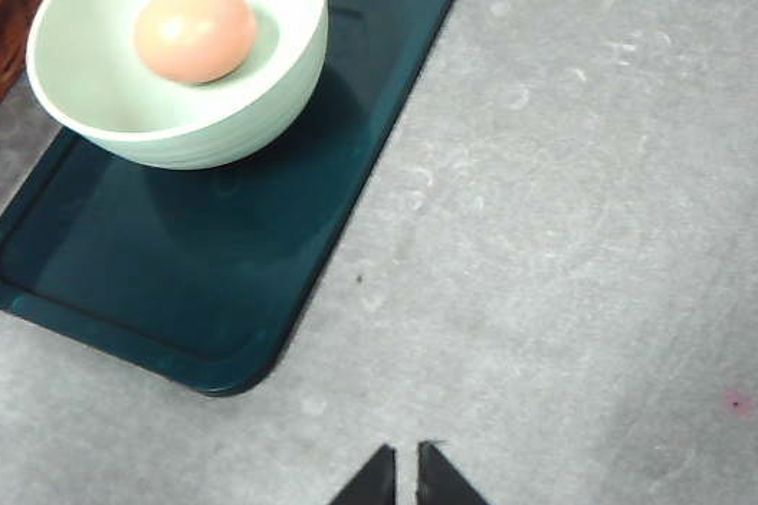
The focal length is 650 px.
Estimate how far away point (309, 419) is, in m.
0.267
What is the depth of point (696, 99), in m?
0.298
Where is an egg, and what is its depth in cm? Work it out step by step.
Pixel: (193, 32)
Edges: (133, 33), (256, 33)
Apparent size = 256 - 133 = 123 px
True size ≈ 5.8 cm
Distance = focal length × true size / apparent size = 650 × 5.8 / 123 = 30.7 cm
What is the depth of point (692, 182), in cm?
28.3
